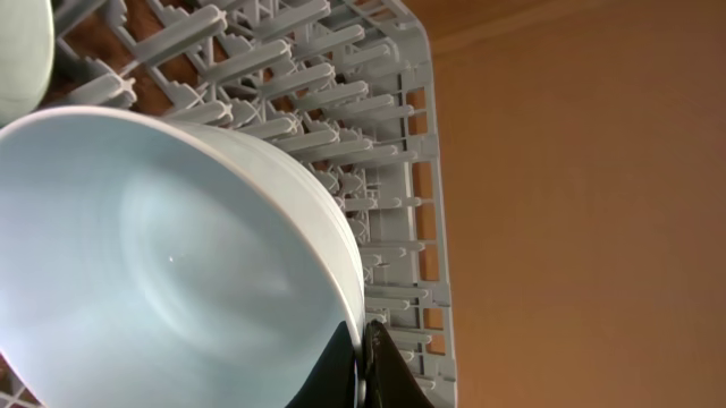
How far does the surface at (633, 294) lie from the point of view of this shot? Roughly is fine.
0.50 m.
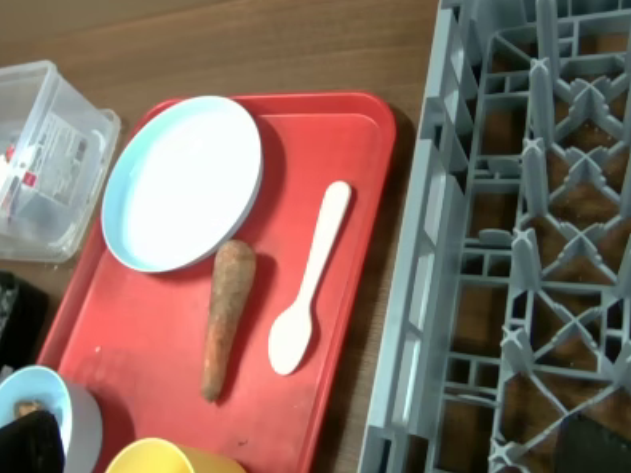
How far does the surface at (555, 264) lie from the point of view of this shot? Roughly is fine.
0.32 m.
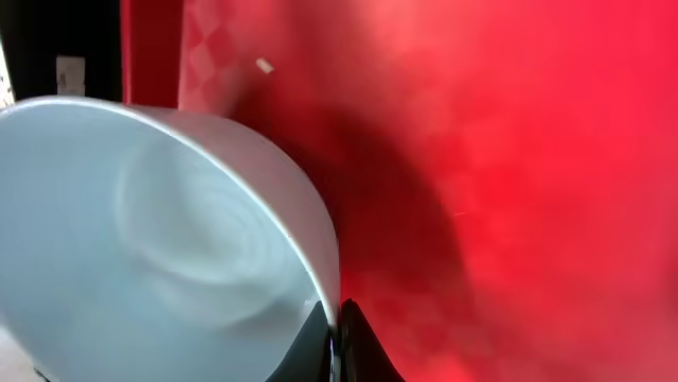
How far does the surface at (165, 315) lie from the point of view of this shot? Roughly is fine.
0.15 m.
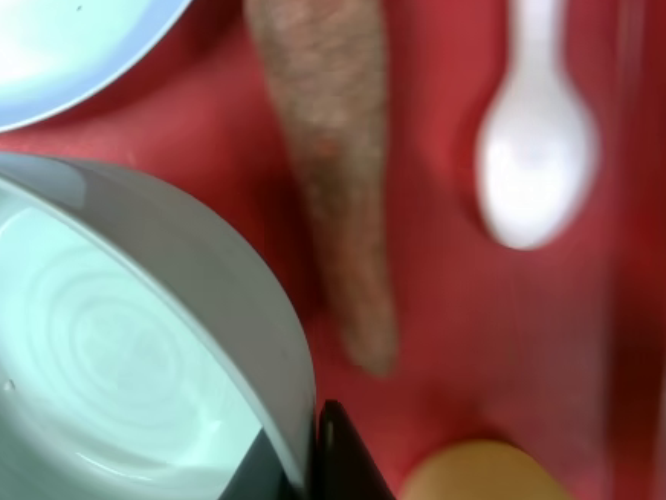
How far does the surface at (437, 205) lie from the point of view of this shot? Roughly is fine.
0.16 m.
